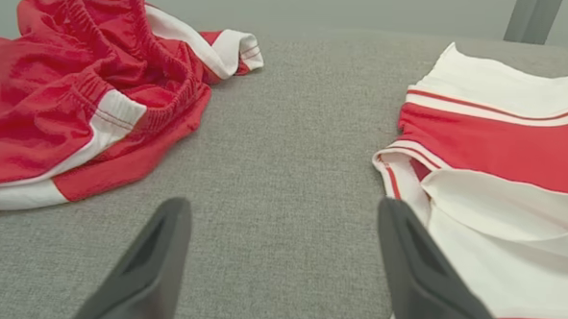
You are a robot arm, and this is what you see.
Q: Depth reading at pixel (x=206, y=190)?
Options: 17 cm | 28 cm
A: 28 cm
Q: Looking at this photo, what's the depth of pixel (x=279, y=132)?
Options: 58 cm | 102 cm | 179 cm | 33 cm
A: 33 cm
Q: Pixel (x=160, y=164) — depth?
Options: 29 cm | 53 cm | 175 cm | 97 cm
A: 29 cm
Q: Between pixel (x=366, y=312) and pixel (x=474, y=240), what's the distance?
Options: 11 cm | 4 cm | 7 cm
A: 7 cm
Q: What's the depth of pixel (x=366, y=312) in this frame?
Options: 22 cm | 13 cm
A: 22 cm
